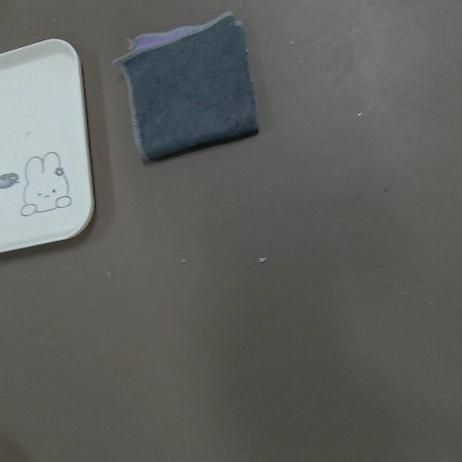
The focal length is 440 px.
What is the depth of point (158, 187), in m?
0.446
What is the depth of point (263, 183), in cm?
42.5
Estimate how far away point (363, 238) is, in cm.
40.0
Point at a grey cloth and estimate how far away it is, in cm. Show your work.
Location: (188, 79)
Opposite edges: (130, 102), (248, 71)
Size in pixels = sqrt((248 - 130)^2 + (102 - 71)^2) = 122 px
Actual size: about 12.6 cm
Depth = focal length * actual size / size in pixels = 440 * 12.6 / 122 = 45.4 cm
